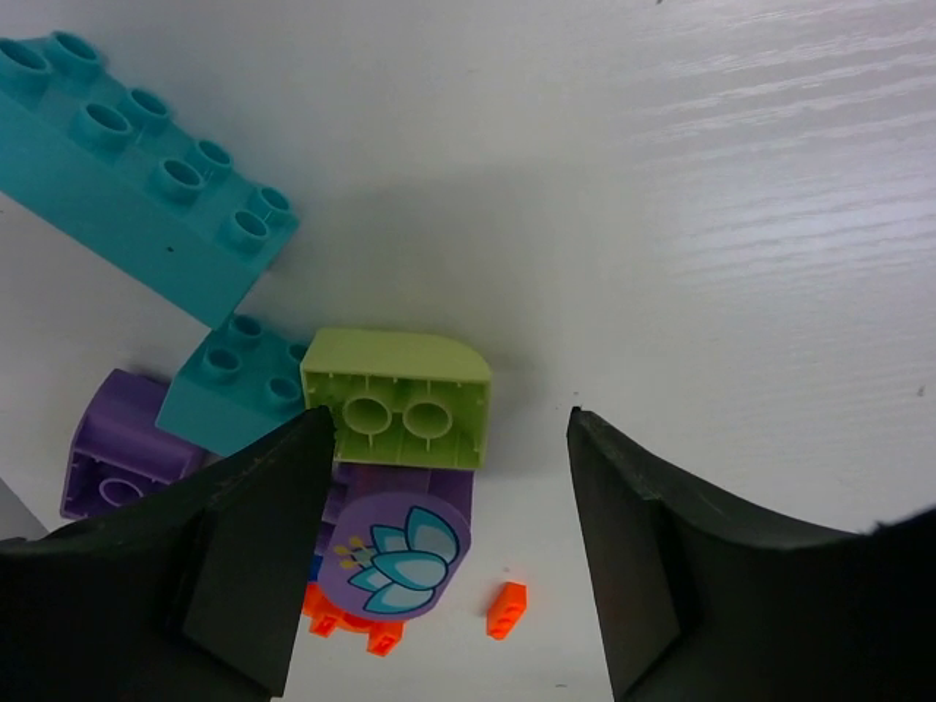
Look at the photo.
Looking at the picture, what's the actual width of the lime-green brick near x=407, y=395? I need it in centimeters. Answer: 4.7 cm
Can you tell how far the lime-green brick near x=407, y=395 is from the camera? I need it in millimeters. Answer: 147 mm
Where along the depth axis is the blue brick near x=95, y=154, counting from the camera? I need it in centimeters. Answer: 10.8 cm
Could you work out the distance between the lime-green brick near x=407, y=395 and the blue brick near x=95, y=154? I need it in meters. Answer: 0.083 m
